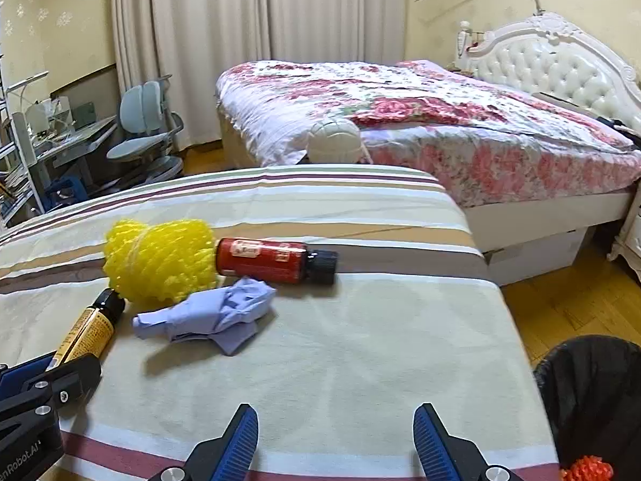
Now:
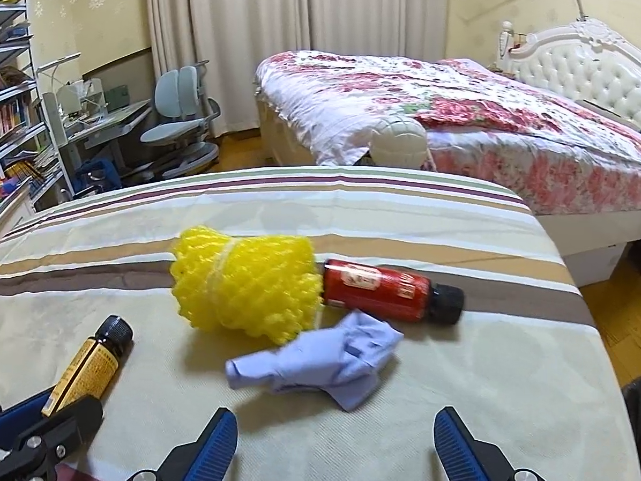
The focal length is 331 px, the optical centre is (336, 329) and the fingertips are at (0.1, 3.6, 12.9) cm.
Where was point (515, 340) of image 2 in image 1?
[395, 294]
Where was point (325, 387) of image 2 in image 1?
[210, 334]
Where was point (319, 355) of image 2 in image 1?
[203, 307]
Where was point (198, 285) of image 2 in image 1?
[121, 261]
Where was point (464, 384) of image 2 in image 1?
[335, 330]
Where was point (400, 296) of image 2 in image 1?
[277, 261]
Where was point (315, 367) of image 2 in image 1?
[199, 316]
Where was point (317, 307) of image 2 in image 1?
[213, 275]
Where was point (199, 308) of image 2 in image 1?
[123, 280]
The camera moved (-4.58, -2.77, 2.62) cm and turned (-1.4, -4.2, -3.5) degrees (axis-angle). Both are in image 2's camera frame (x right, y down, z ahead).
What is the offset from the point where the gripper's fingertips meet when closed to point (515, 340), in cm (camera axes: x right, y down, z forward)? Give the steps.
In image 1: (395, 294)
Lens distortion: too large to triangulate
Estimated depth ≈ 15.6 cm
Right of the camera ≈ 9.4 cm
Down from the camera ≈ 0.6 cm
Offset = (right, down, depth) − fingertips = (9.4, 0.6, 15.6) − (0.1, 3.6, 12.9) = (9.3, -3.0, 2.7) cm
Between the fingers? no
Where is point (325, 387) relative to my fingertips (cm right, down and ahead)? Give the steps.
In image 1: (210, 334)
Lens distortion: too large to triangulate
Estimated depth ≈ 13.4 cm
Right of the camera = (x − centre x) × depth / focal length = (325 − 336) × 13.4 / 331 = -0.4 cm
Down from the camera = (y − centre y) × depth / focal length = (387 − 329) × 13.4 / 331 = 2.3 cm
Offset = (right, down, depth) − fingertips = (-0.4, 2.3, 13.4) − (0.1, 3.6, 12.9) = (-0.5, -1.3, 0.5) cm
Between the fingers? maybe
